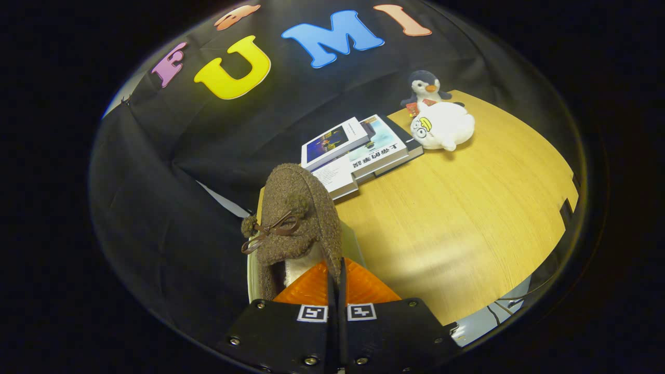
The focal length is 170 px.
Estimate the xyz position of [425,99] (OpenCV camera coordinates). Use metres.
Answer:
(0.268, -0.330, 0.393)

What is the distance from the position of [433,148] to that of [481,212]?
242 millimetres

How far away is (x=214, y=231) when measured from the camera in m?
0.73

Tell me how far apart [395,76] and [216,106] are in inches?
32.24

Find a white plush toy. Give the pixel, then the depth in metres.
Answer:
(441, 127), 0.352 metres

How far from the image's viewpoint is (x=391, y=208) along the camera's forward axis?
0.41 metres

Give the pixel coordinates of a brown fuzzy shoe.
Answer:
[298,217]

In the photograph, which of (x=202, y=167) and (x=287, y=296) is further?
(x=202, y=167)

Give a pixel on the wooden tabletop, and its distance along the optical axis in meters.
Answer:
[467, 217], 0.291 meters

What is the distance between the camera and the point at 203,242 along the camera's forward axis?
63.3 centimetres

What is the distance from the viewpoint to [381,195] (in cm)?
43.9

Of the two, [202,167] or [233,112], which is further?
[202,167]

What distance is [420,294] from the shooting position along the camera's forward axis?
0.26 metres

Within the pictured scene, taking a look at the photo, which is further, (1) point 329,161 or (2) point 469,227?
(1) point 329,161

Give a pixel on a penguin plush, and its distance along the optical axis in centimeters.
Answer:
[425,88], 36.4 centimeters

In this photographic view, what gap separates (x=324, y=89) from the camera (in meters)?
0.59

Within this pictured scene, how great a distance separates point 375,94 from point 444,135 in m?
0.45

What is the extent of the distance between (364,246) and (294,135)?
25.12 inches

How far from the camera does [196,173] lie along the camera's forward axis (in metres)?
0.75

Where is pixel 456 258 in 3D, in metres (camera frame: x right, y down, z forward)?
(0.246, 0.153, 0.263)

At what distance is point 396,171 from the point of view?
45.6 cm
